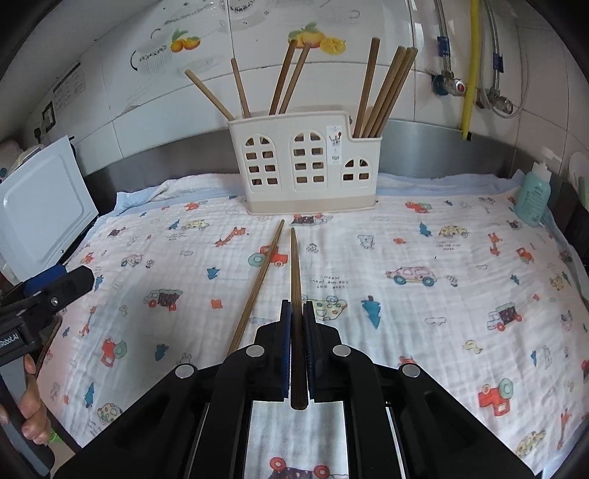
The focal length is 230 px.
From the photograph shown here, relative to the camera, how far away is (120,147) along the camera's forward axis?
0.387 metres

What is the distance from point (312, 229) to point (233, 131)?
15.9 centimetres

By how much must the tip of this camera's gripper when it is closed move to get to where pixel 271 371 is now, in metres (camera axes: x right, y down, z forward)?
(-0.008, 0.003, -0.062)

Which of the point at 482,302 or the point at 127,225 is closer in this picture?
the point at 482,302

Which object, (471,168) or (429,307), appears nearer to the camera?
(429,307)

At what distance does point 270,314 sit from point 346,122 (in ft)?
0.733

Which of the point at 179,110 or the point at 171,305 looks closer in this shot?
the point at 171,305

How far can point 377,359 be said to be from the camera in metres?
0.155

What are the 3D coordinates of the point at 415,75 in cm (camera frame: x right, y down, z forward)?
(22.6, -32.4, 27.9)

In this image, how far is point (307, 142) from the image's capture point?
0.813ft

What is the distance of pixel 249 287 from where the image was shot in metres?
0.225

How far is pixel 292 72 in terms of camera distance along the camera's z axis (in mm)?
305

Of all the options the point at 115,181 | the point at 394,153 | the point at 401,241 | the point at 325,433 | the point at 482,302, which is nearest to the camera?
the point at 325,433

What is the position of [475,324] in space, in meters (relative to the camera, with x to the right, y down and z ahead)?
(0.174, 0.071, 0.156)

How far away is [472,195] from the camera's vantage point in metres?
0.330

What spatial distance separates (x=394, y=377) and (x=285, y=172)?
0.263 metres

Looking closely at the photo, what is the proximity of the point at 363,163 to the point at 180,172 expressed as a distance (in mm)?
362

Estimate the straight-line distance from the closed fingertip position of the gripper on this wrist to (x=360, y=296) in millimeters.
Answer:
95

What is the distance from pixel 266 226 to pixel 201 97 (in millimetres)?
296

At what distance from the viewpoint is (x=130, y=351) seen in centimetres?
16.9

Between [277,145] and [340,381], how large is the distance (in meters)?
0.256

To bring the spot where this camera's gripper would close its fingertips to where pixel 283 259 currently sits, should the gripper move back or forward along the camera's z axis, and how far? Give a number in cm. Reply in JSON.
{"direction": "forward", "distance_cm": 12.1}

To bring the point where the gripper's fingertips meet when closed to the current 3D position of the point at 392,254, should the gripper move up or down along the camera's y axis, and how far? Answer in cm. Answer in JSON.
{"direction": "up", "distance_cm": 3.3}

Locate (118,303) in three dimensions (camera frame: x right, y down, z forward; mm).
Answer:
(-220, 66, 217)

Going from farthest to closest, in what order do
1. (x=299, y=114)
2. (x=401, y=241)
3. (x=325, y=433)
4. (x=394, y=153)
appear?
(x=394, y=153) > (x=401, y=241) > (x=299, y=114) > (x=325, y=433)

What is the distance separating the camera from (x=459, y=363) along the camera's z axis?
5.31 inches

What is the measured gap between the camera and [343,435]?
0.373ft
